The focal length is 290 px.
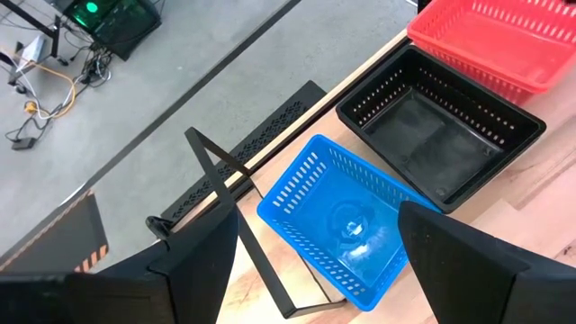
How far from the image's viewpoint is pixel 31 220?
205.4 centimetres

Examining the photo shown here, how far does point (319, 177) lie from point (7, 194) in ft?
9.771

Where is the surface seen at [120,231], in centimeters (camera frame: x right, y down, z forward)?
(-100.3, 39.3, 169.8)

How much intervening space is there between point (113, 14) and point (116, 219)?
1.533m

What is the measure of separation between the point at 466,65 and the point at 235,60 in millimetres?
1750

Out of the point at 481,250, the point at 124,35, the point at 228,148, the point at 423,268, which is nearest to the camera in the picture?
the point at 481,250

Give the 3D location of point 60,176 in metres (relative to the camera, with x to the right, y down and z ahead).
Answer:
(-1.691, 0.088, 2.117)

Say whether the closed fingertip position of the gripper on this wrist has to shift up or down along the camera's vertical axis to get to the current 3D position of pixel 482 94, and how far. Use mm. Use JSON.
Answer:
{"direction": "up", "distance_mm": 87}

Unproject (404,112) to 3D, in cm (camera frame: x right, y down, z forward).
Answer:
(13.9, -6.4, 35.7)

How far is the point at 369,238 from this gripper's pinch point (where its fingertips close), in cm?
24.2

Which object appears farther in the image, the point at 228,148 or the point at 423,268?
the point at 228,148

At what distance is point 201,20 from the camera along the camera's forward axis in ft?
7.152

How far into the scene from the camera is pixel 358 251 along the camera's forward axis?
1.076ft

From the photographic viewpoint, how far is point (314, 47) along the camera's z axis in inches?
65.33

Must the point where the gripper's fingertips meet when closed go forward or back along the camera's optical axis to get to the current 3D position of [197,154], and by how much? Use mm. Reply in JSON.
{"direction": "forward", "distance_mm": 163}

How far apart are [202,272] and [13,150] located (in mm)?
3369

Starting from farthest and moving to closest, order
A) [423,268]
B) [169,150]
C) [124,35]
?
[124,35]
[169,150]
[423,268]

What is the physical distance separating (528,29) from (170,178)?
1697mm

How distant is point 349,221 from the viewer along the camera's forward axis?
342 mm

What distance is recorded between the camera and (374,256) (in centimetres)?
32.0

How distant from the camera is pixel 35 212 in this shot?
2.072m

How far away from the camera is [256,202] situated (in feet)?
1.456

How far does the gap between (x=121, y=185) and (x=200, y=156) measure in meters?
1.865

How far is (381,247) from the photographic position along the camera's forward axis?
1.054 feet

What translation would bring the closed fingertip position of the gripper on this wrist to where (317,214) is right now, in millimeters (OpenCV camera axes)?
(22, 42, 247)

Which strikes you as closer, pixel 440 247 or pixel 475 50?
pixel 440 247

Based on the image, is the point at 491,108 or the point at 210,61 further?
the point at 210,61
